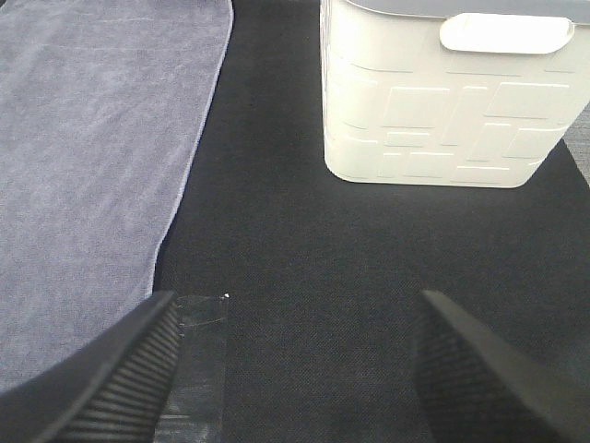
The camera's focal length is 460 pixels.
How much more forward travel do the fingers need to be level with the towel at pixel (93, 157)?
~36.9 cm
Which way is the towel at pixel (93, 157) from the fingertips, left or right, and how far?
left: 20.1 cm
